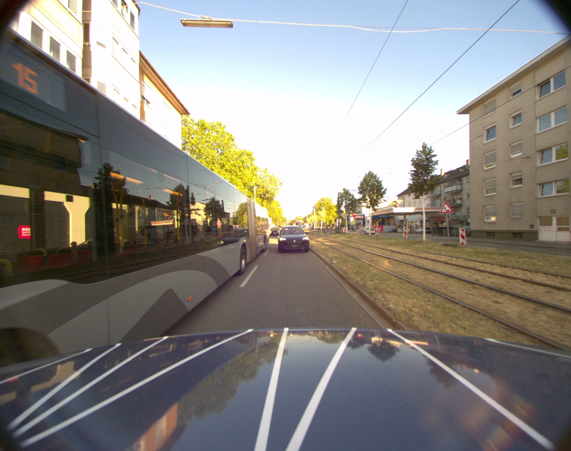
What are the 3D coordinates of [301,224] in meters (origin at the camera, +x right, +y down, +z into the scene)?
(4.26, -1.00, 58.79)

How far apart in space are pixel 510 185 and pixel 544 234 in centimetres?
498

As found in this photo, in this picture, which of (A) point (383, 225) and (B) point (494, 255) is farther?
(A) point (383, 225)

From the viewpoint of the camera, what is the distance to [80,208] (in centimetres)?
160

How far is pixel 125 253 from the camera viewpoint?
4275mm

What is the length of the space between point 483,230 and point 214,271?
90.7 feet

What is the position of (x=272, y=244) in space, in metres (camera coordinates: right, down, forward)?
(-1.43, 1.62, 19.87)

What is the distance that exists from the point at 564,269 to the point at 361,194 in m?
19.8

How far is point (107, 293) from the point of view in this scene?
1.77 metres

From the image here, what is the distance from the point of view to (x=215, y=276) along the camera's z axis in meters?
4.22

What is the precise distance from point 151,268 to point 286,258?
8.00 metres

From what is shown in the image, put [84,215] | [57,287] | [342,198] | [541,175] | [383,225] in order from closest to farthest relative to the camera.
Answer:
[84,215] → [57,287] → [541,175] → [342,198] → [383,225]

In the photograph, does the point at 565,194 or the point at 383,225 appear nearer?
the point at 565,194

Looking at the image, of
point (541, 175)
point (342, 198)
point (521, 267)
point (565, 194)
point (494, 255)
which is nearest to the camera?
point (521, 267)

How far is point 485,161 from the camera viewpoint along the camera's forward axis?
67.8 feet

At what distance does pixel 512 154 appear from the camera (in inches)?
721

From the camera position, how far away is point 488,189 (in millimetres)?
20511

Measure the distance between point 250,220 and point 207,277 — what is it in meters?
4.72

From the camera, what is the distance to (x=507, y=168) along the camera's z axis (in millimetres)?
18601

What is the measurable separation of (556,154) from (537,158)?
152 centimetres

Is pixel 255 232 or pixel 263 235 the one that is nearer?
pixel 255 232

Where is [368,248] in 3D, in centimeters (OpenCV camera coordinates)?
(571, 148, 1403)

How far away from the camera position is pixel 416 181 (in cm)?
1553
